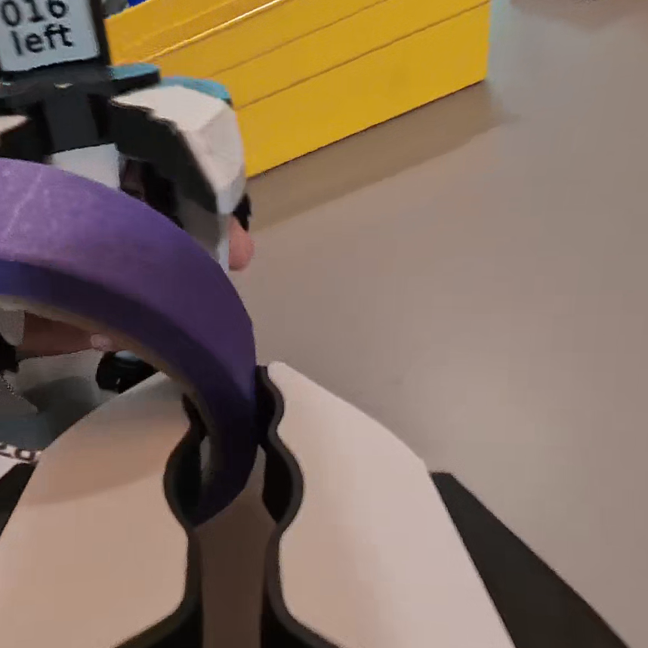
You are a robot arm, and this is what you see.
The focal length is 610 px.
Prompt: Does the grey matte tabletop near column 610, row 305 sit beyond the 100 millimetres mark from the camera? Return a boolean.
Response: true

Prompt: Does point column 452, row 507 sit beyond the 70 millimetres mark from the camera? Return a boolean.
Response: true

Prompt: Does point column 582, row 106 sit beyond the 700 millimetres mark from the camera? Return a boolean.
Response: false

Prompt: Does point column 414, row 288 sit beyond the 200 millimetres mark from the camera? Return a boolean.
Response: true

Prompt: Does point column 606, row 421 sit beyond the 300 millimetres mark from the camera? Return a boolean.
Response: false

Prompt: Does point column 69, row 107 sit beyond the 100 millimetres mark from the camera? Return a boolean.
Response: true

